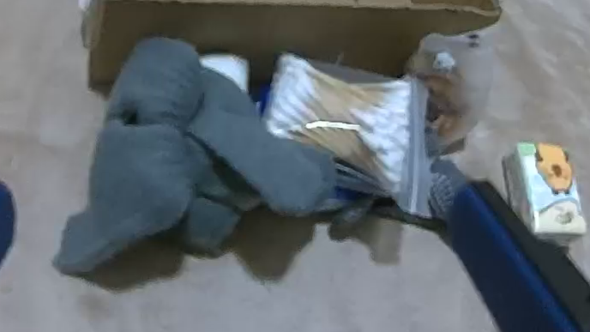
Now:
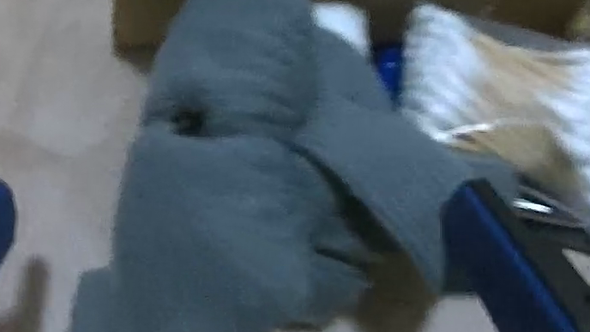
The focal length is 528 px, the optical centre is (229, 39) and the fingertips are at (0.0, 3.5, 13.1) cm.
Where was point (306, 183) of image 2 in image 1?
[192, 150]
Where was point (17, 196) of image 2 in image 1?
[17, 189]
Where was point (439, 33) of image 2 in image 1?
[290, 72]
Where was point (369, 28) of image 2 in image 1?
[248, 70]
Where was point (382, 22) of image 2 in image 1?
[262, 66]
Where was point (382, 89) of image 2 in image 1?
[253, 107]
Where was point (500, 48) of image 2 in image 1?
[332, 80]
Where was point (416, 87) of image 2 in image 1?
[271, 104]
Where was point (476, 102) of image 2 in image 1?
[306, 113]
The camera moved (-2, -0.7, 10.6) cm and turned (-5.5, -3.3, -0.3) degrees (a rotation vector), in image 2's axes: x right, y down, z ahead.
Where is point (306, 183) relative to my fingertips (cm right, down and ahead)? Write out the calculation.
Match in image 1: (192, 150)
Lens distortion: small
With the camera's turn undone = (192, 150) rotated by (5.5, 3.3, 0.3) degrees = (222, 98)
Disparity in y = 98 - 183 = -85 px
Pixels from centre = 98 - 39 = 59 px
Depth = (focal length * move down - pixels from centre * move ahead) / disparity = (528 * (-0.7) - 59 * 10.6) / (-85) = (-369.6 - 625.4) / (-85) = -995 / (-85) = 11.7 cm
Right of the camera = (x - centre x) * depth / focal length = (306 - 229) * 11.7 / 528 = 1.7 cm
Down from the camera = (y - centre y) * depth / focal length = (183 - 39) * 11.7 / 528 = 3.2 cm
From the fingertips = (right, down, depth) - fingertips = (1.7, 3.2, 11.7) - (0.0, 3.5, 13.1) = (1.7, -0.3, -1.4) cm
Between the fingers? yes
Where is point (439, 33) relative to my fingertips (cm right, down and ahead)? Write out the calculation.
Match in image 1: (290, 72)
Lens distortion: too large to triangulate
Depth ≈ 15.8 cm
Right of the camera ≈ 6.7 cm
Down from the camera ≈ -0.2 cm
From the fingertips = (right, down, depth) - fingertips = (6.7, -0.2, 15.8) - (0.0, 3.5, 13.1) = (6.7, -3.7, 2.7) cm
Between the fingers? no
